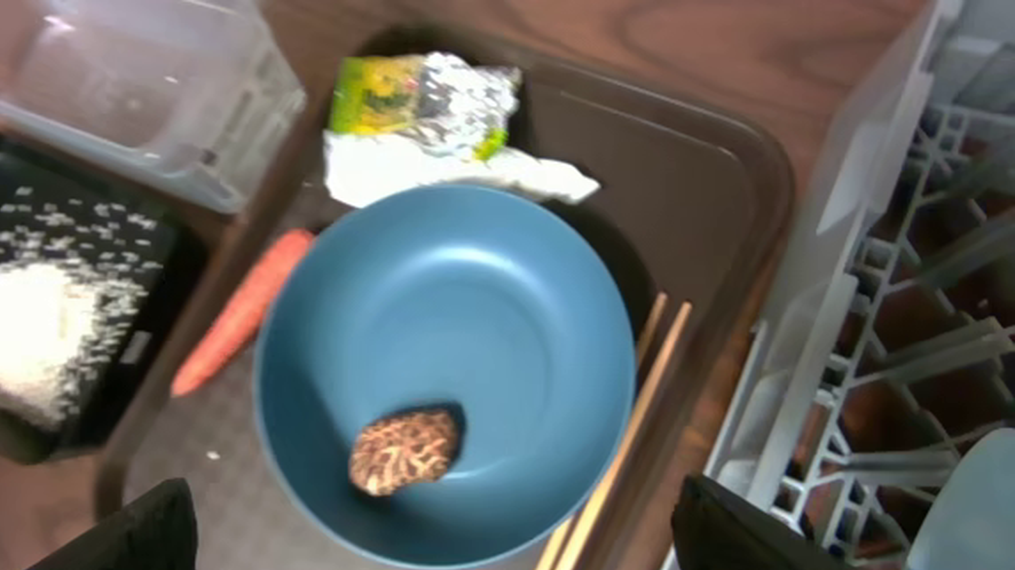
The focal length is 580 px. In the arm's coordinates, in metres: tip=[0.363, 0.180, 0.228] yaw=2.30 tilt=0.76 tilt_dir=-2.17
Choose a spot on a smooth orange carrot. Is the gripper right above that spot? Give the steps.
Smooth orange carrot: pixel (236, 325)
Where the gripper would land: (536, 509)
Error right in the image ≈ -0.183 m
Error up in the image ≈ 0.109 m
Image right, in the arm's axes = (cos(yaw), sin(yaw)) = (cos(2.30), sin(2.30)) = (-0.666, 0.746)
Image up, in the arm's axes = (-sin(yaw), cos(yaw)) = (-0.746, -0.666)
Move = error right * image right + error up * image up = -0.183 * (-0.666, 0.746) + 0.109 * (-0.746, -0.666) = (0.041, -0.209) m
Target = tip + move = (0.363, 0.180) + (0.041, -0.209) = (0.404, -0.029) m
Distance to move = sqrt(0.041^2 + (-0.209)^2) = 0.213 m
Lined up (within 0.02 m)? 0.213 >= 0.02, so no
